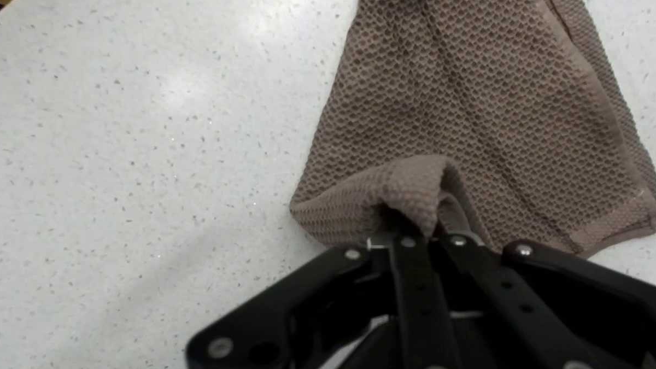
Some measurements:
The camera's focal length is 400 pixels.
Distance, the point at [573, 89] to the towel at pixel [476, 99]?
About 6.3 cm, straight-line.
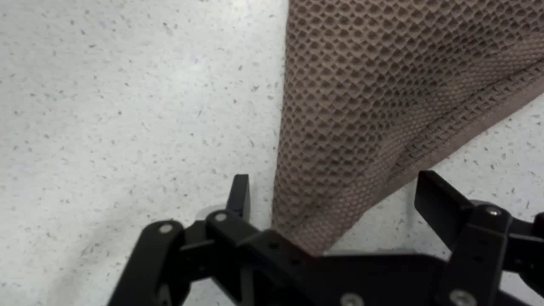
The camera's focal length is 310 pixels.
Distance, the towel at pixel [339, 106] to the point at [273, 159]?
About 5.5 cm, straight-line.
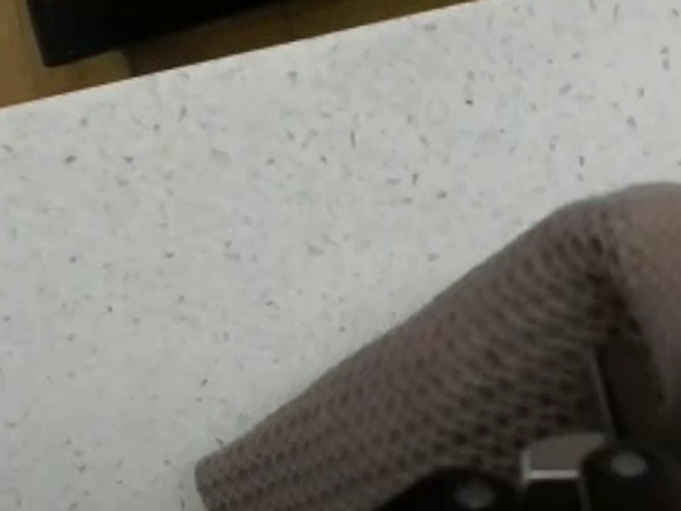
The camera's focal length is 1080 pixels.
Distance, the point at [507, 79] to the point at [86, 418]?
About 15.0 cm, straight-line.
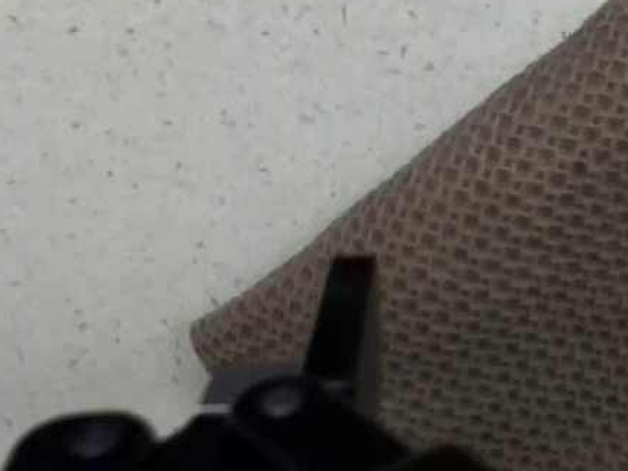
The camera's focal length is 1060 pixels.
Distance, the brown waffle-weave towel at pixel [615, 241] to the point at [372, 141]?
About 7.6 cm, straight-line.
